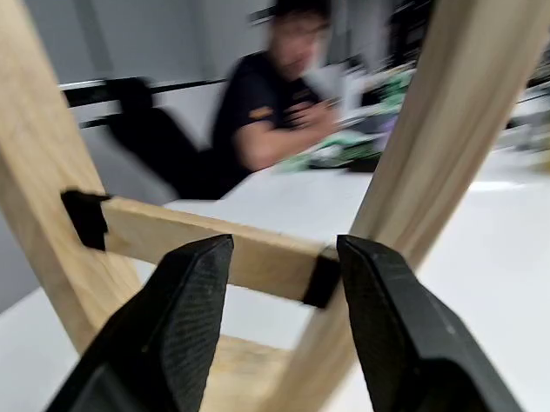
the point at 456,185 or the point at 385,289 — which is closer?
the point at 385,289

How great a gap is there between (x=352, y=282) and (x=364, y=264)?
0.034 ft

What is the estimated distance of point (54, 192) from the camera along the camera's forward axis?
0.131m

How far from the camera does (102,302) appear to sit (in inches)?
5.72

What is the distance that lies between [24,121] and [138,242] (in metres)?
0.070

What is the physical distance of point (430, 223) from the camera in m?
0.086

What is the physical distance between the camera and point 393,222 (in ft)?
0.294

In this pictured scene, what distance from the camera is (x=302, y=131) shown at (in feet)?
2.757

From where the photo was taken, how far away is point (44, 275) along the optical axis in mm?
136

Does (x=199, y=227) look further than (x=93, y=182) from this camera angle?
No

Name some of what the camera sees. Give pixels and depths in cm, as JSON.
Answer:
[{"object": "crossbar", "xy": [254, 261], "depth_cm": 11.4}]

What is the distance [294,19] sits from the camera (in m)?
0.871

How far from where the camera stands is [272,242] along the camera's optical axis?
0.110m

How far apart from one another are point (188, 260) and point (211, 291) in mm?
15

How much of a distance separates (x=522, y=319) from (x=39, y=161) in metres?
0.348

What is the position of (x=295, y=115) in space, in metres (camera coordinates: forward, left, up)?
(0.877, -0.067, 0.293)

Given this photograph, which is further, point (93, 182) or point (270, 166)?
point (270, 166)

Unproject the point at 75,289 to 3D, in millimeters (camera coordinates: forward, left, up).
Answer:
(135, 103, -43)
